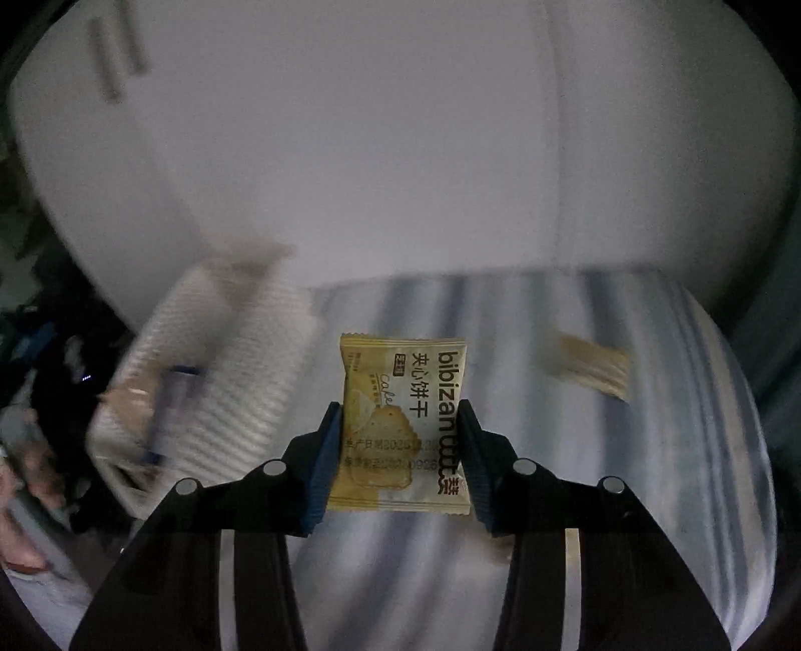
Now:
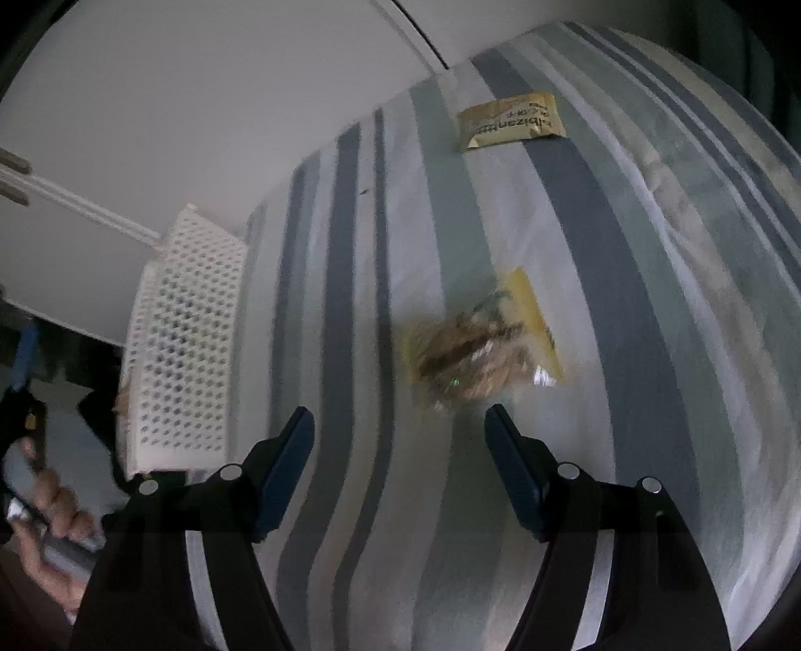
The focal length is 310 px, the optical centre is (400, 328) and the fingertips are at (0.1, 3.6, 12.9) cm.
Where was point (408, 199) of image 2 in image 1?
[507, 396]
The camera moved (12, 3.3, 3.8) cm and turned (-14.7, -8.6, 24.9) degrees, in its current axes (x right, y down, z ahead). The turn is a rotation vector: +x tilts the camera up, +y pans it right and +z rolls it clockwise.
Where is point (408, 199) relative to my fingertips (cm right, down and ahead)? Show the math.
Match in image 1: (507, 396)
Lens distortion: small
With the camera's turn undone = (507, 396) rotated by (14.7, 8.6, -24.9) degrees = (564, 255)
Shift in x = 564 − 408 = 156 px
Pixels from centre = 564 − 400 = 164 px
Depth = (focal length × move right − pixels from centre × move ahead) ÷ shift = (310 × 12 − 164 × 3.8) ÷ 156 = (3720 − 623.2) ÷ 156 = 3096.8 ÷ 156 = 19.9 cm
Right of the camera ≈ 0.5 cm
Down from the camera ≈ -8.9 cm
Offset = (right, down, depth) − fingertips = (0.5, -8.9, 19.9) − (0.1, 3.6, 12.9) = (0.4, -12.5, 7.0) cm
Would the fingertips close on that exact spot? no
